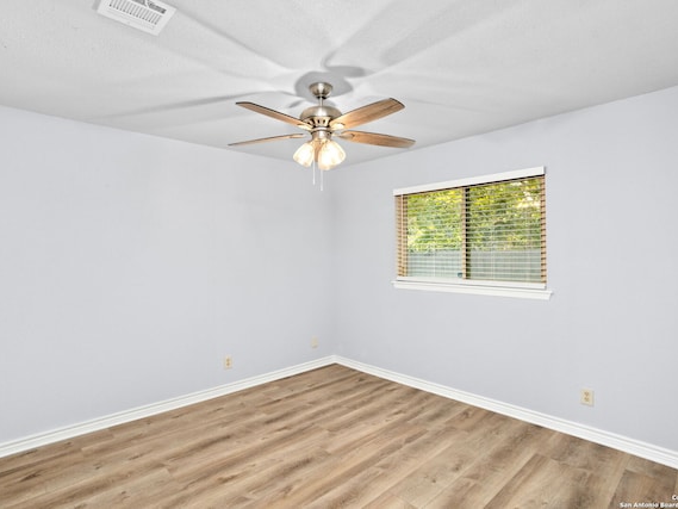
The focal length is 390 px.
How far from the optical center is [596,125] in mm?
2732

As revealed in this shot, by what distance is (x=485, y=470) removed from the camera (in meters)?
2.42

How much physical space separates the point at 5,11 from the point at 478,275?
343 centimetres

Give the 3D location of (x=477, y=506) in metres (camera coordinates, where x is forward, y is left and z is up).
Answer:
(2.10, -0.74, -1.34)

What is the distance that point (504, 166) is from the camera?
323 cm

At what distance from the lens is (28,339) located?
2.75 metres

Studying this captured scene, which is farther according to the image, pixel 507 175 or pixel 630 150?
pixel 507 175

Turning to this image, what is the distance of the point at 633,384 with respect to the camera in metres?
2.60

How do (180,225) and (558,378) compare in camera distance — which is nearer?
(558,378)

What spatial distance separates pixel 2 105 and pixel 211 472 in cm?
277

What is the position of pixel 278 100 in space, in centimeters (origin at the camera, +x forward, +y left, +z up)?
(261, 40, 102)

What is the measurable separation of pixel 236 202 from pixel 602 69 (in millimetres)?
3041

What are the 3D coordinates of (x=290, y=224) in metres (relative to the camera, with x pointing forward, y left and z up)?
(4.32, 0.53, 0.33)

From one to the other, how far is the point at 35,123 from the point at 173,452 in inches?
97.8

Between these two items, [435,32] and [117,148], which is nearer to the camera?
[435,32]

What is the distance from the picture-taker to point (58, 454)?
2.66m

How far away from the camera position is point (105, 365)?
3.07 m

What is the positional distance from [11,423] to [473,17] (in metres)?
3.68

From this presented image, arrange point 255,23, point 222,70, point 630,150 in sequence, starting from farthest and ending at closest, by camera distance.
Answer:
point 630,150
point 222,70
point 255,23

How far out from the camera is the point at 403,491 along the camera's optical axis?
2.23 metres

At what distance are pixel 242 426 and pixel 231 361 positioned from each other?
0.84 metres

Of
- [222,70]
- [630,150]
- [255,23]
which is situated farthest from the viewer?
[630,150]

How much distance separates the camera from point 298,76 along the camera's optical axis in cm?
226
